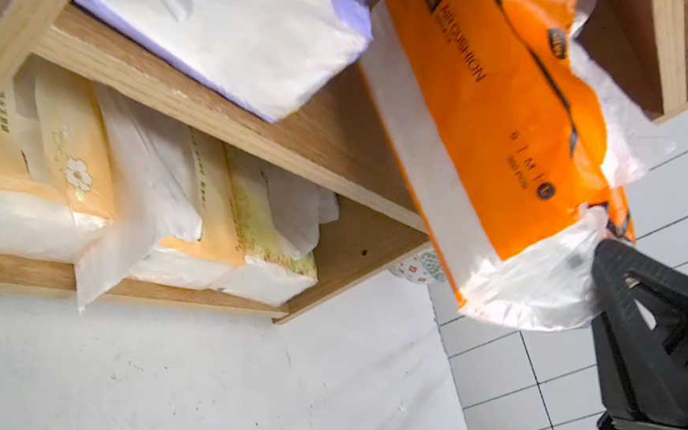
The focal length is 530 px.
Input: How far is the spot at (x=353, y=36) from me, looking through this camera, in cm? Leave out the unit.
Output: 19.9
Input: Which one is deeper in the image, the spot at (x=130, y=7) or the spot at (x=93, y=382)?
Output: spot at (x=93, y=382)
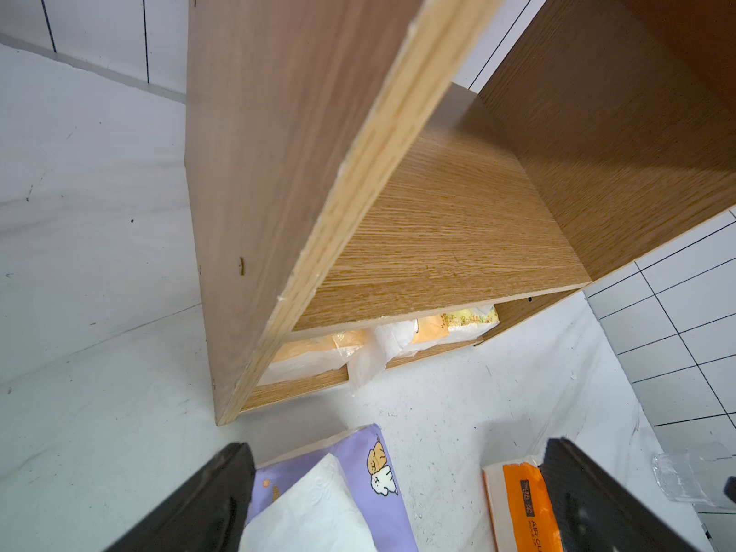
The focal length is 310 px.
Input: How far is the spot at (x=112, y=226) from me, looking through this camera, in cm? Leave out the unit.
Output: 28.1
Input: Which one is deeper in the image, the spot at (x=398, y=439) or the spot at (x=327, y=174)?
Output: spot at (x=398, y=439)
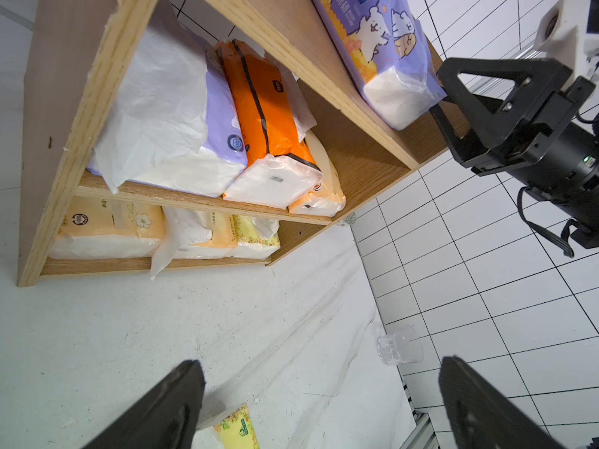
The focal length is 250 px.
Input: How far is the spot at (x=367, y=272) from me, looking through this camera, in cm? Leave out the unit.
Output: 86.5
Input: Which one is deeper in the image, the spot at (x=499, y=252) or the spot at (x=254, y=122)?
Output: spot at (x=499, y=252)
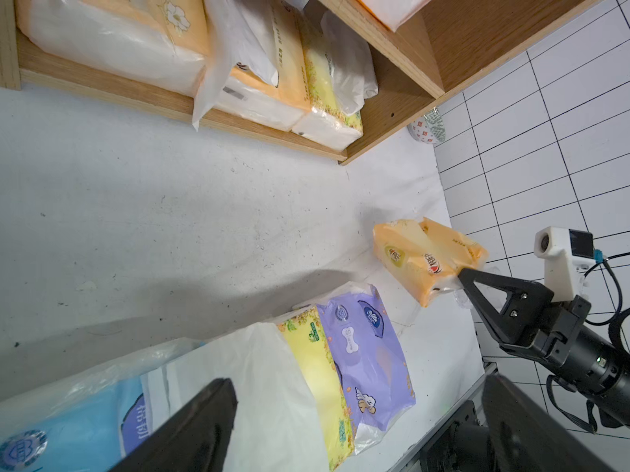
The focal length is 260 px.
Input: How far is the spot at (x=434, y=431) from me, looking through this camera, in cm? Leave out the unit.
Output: 39.2
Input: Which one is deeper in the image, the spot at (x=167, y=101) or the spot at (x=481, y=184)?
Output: spot at (x=481, y=184)
